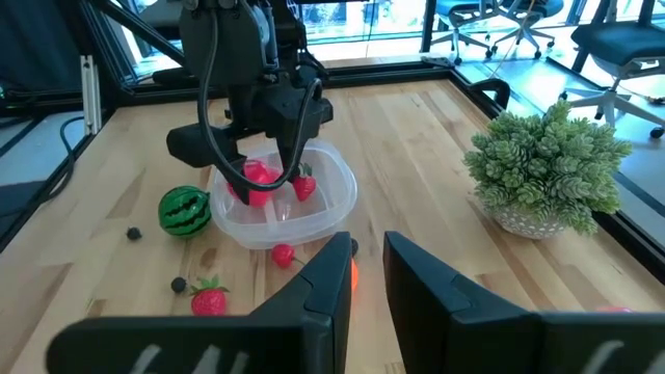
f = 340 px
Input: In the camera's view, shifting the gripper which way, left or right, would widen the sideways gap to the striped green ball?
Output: right
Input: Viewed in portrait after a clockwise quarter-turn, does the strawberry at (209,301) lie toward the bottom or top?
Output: top
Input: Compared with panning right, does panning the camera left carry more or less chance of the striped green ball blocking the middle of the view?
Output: more
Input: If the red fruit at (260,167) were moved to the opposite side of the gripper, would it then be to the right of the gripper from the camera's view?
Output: yes
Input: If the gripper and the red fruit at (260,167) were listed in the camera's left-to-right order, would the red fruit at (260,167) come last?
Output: no
